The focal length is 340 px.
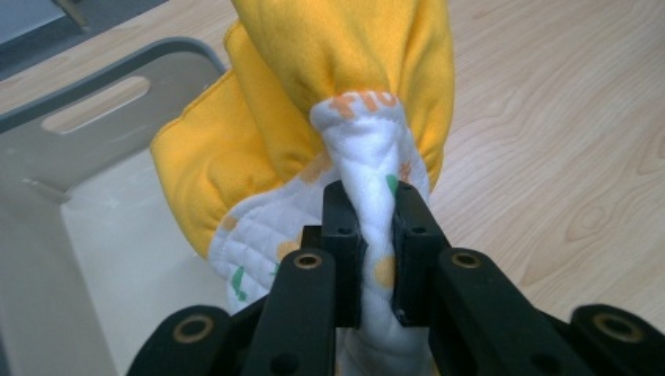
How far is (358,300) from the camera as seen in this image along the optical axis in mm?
84

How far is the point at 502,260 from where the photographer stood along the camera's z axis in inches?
10.81

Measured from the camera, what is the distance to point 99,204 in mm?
303

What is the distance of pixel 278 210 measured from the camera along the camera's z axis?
0.464ft

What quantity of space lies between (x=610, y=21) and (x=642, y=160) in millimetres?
170

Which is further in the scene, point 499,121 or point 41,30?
point 41,30

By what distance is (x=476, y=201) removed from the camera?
0.295 metres

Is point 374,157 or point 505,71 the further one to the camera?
point 505,71

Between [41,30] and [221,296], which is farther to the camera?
[41,30]

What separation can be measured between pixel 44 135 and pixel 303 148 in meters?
0.239

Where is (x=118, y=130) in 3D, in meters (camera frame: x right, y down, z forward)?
(-0.187, -0.050, 0.295)

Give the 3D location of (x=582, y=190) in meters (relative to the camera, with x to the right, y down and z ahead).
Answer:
(0.218, 0.002, 0.295)

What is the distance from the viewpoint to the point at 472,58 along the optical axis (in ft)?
1.159

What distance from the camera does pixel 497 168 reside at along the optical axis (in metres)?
0.306

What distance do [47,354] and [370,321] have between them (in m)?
0.238

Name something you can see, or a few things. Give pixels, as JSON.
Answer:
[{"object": "grey bin", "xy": [96, 102]}]

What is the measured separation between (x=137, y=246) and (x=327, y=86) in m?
0.268

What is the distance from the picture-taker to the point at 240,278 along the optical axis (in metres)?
0.143
